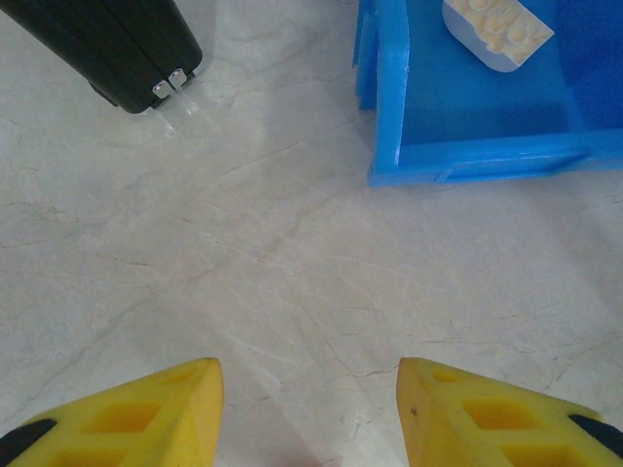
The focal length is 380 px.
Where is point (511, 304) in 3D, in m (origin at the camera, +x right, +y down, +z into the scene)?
(0.132, 0.045, 0.244)

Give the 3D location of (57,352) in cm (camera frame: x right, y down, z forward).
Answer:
(-16.7, 8.0, 25.5)

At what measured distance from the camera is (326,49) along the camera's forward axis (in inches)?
10.57

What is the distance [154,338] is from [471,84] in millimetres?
274

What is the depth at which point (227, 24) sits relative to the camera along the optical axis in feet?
0.899

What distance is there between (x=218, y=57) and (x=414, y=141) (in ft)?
0.493

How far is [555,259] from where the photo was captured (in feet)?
0.806

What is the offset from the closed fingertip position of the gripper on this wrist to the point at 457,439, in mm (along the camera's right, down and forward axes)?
(23, -3, -33)

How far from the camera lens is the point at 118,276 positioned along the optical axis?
0.259 meters

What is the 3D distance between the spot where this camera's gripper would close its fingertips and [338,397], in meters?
0.167

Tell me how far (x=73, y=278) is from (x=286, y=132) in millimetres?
177

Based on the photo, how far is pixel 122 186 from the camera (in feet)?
0.870

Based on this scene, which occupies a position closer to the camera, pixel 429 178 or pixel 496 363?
pixel 429 178

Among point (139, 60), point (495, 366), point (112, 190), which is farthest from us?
point (112, 190)

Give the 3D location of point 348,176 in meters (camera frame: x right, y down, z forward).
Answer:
(0.028, -0.039, 0.258)

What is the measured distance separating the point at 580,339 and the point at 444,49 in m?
0.211

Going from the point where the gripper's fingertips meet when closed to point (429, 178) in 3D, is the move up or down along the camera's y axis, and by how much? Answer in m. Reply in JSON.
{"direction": "up", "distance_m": 0.068}

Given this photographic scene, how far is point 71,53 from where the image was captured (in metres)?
0.184

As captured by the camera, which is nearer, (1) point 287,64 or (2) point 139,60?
(2) point 139,60

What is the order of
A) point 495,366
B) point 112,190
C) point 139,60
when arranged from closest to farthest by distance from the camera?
1. point 139,60
2. point 495,366
3. point 112,190

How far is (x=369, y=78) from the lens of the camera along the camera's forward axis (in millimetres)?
213

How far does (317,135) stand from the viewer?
0.262 metres

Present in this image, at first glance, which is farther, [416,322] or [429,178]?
[416,322]

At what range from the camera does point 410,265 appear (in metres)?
0.250

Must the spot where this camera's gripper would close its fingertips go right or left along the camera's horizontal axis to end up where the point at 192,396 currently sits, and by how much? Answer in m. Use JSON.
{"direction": "left", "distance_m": 0.022}

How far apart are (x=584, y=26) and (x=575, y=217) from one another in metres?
0.117

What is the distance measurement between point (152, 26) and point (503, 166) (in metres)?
0.206
